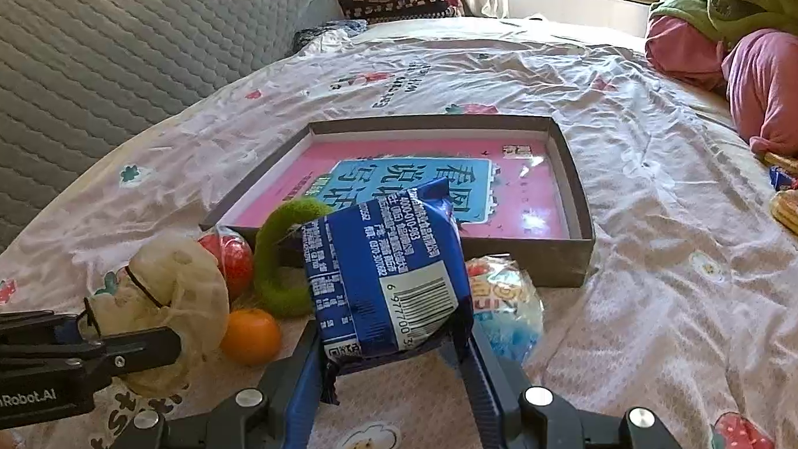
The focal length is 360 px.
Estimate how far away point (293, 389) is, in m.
0.080
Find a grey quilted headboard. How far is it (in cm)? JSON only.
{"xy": [131, 27], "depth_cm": 59.1}
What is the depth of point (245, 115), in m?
0.567
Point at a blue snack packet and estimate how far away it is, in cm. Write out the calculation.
Pixel: (384, 261)
Edge pixels: (371, 200), (403, 353)
Apparent size = √((403 - 371)² + (353 - 200)²) = 156 px
True size ≈ 5.1 cm
Depth = focal length × true size / apparent size = 360 × 5.1 / 156 = 11.8 cm
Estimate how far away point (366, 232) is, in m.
0.116
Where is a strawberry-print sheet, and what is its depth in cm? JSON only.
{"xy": [682, 324], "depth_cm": 16.7}
